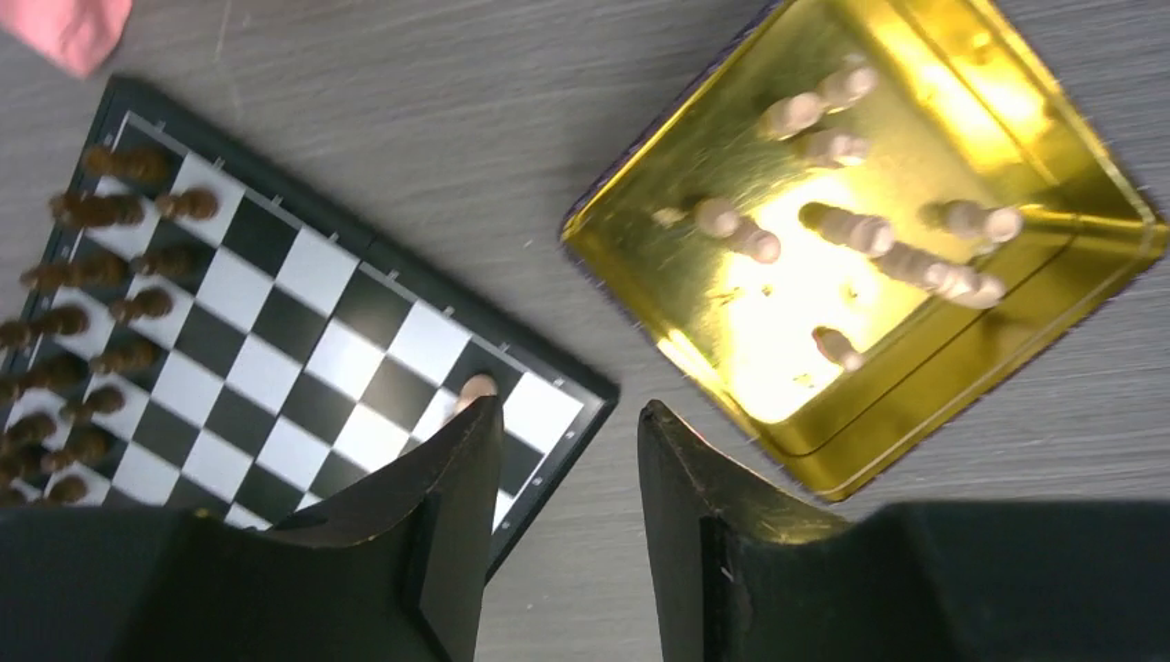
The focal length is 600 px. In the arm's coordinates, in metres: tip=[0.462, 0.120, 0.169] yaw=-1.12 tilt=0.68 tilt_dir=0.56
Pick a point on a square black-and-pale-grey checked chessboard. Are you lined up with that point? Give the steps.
Square black-and-pale-grey checked chessboard: pixel (327, 344)
Spot straight below the gripper: (597, 313)
Gap right in the image ≈ -0.135 m
Gap up in the image ≈ -0.015 m
Image right, in the arm's axes = (cos(yaw), sin(yaw)) = (cos(-1.12), sin(-1.12)) = (0.436, -0.900)
Image up, in the arm's axes = (-sin(yaw), cos(yaw)) = (0.900, 0.436)
Move = gap right · image right + gap up · image up = -0.135 · (0.436, -0.900) + (-0.015) · (0.900, 0.436) = (-0.072, 0.115) m
Target = tip + move = (0.462, 0.120) + (-0.072, 0.115) = (0.390, 0.235) m
Length of the move = √((-0.072)² + 0.115²) = 0.136 m
Lined up (within 0.02 m)? 0.136 ≥ 0.02, so no
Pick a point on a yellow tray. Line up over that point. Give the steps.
Yellow tray: pixel (973, 127)
Spot straight below the gripper: (597, 313)
Gap right in the image ≈ 0.166 m
Gap up in the image ≈ 0.085 m
Image right, in the arm's axes = (cos(yaw), sin(yaw)) = (cos(-1.12), sin(-1.12)) = (0.436, -0.900)
Image up, in the arm's axes = (-sin(yaw), cos(yaw)) = (0.900, 0.436)
Move = gap right · image right + gap up · image up = 0.166 · (0.436, -0.900) + 0.085 · (0.900, 0.436) = (0.149, -0.112) m
Target = tip + move = (0.462, 0.120) + (0.149, -0.112) = (0.611, 0.008) m
Length of the move = √(0.149² + (-0.112)²) = 0.186 m
Lined up before moving (within 0.02 m)? 0.186 ≥ 0.02, so no
